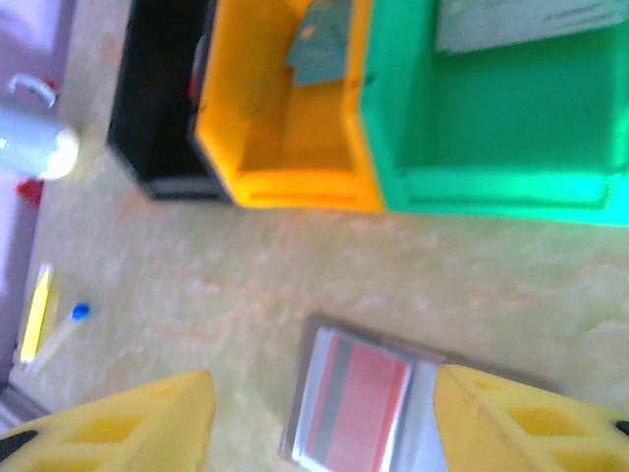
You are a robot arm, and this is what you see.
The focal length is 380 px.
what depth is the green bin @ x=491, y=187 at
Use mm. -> 186
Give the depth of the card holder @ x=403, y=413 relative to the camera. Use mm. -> 226
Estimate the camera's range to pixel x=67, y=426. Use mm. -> 66
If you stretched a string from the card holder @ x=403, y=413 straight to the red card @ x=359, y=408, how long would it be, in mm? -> 29
